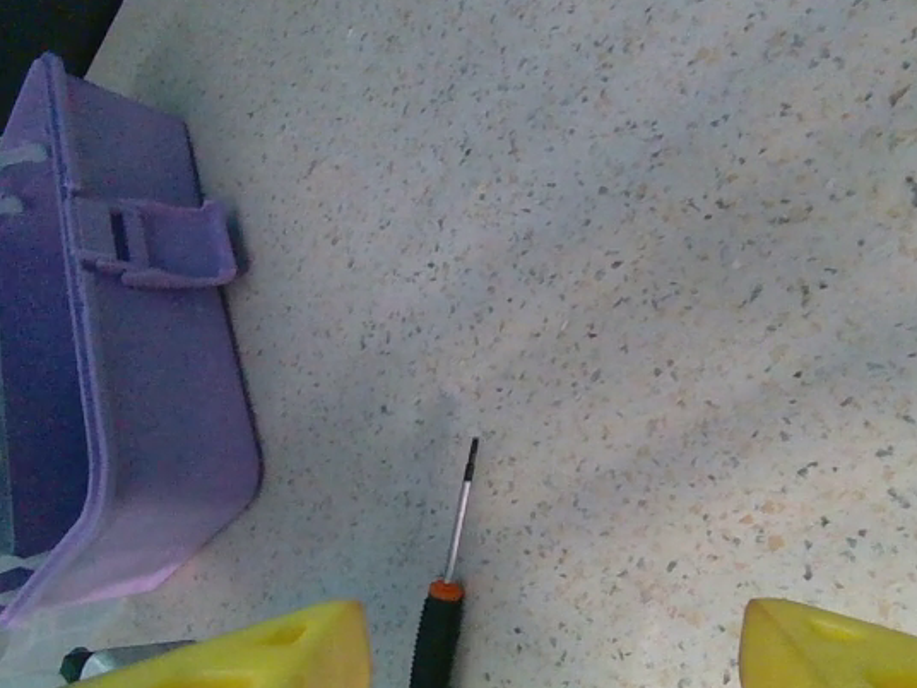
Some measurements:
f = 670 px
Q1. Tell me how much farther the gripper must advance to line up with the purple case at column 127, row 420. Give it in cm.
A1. 16.5

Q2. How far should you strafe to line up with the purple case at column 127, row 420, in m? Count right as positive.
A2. -0.170

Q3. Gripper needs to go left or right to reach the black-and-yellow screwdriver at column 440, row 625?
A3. left

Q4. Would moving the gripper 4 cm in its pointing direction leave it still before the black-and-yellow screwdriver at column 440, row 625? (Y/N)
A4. Y

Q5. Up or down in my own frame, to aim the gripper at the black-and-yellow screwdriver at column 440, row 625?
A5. down

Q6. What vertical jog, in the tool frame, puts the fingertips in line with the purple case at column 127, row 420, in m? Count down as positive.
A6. 0.059

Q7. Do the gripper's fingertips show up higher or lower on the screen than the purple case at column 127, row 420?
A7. lower

